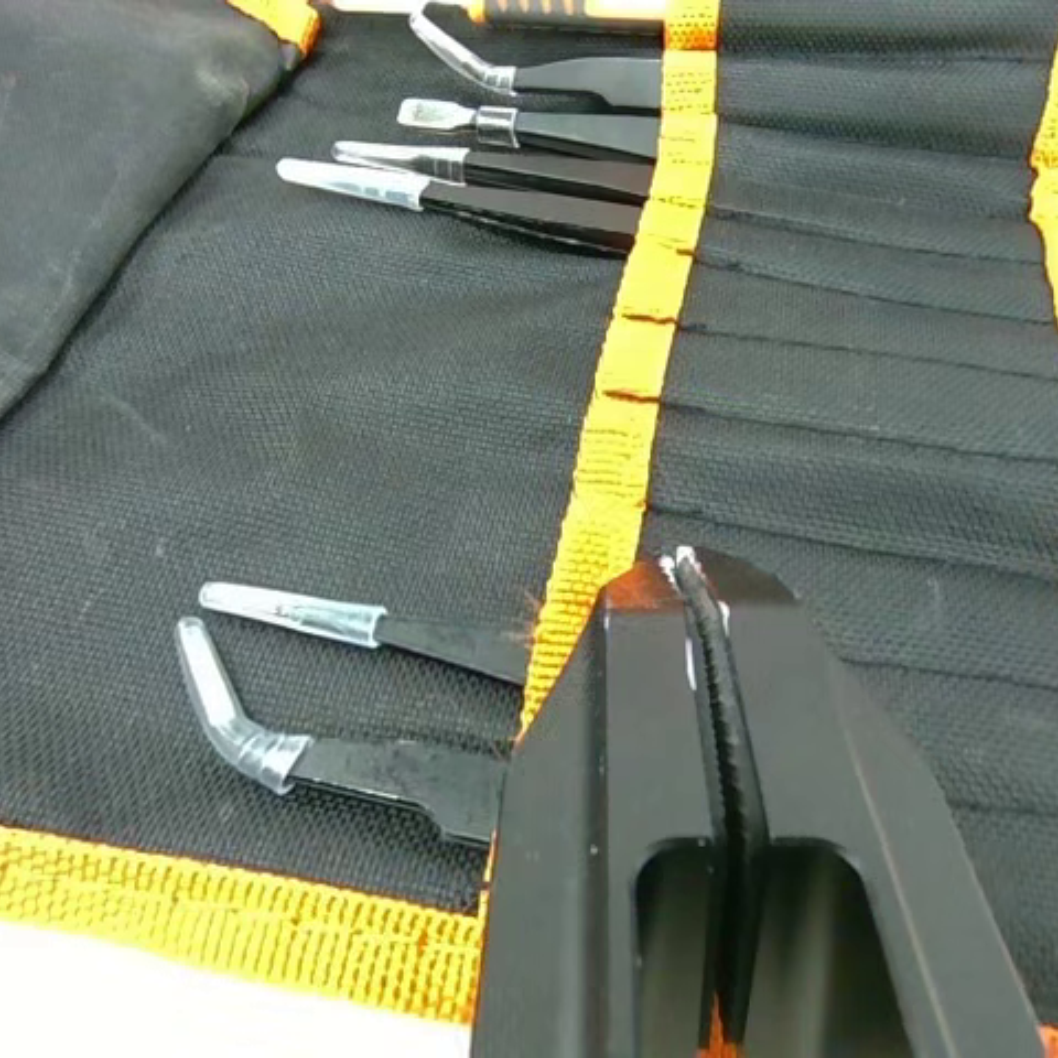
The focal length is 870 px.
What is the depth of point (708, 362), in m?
0.132
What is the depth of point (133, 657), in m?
0.106
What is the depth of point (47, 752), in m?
0.099
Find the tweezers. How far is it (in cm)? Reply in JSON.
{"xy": [627, 137], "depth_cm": 15.3}
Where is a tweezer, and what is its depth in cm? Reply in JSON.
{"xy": [611, 181], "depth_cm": 14.8}
